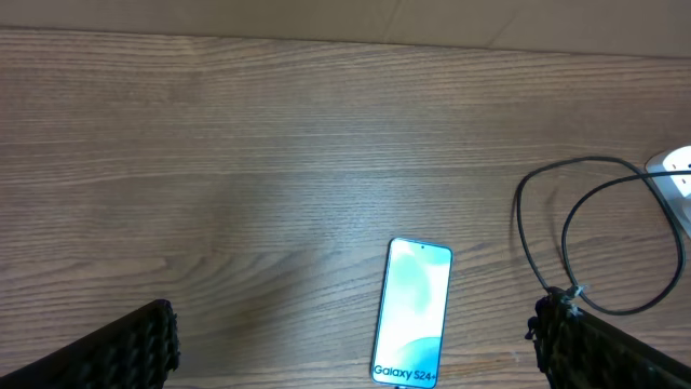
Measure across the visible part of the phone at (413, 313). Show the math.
True span ≈ 7.4 cm
Edge pixels: (380, 309), (443, 318)
Span in pixels = sqrt((443 - 380)^2 + (318 - 309)^2) = 64 px
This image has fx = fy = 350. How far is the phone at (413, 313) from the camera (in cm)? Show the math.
Depth = focal length * true span / span in pixels = 350 * 7.4 / 64 = 40.5 cm
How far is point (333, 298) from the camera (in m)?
0.389
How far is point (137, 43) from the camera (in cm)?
39.6
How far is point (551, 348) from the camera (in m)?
0.091
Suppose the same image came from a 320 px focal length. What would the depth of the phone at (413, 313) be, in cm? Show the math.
Depth = focal length * true span / span in pixels = 320 * 7.4 / 64 = 37.0 cm
